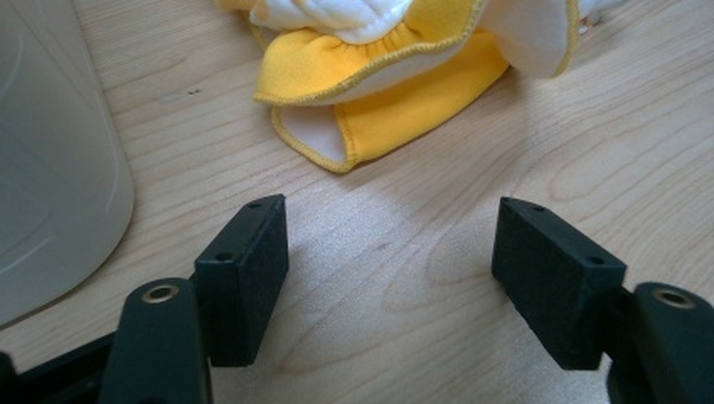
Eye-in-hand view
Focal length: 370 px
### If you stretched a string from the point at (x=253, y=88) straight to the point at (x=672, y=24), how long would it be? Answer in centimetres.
18.9

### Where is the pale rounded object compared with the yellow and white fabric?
The pale rounded object is to the left of the yellow and white fabric.

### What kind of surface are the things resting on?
A light wood-grain tabletop

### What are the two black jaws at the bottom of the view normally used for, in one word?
Gripping

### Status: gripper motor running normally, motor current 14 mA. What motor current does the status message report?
14 mA

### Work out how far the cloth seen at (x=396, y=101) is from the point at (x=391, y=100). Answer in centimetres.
0.2

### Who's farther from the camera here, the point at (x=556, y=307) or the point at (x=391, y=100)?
point at (x=391, y=100)

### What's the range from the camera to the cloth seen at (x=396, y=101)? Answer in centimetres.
12.1

